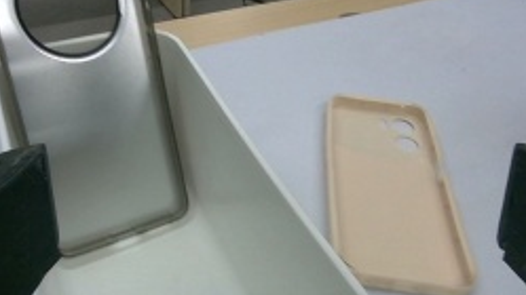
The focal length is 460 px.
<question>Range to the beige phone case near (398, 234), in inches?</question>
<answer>Approximately 11.3 in.</answer>
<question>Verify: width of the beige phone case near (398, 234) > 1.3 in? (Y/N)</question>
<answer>Y</answer>
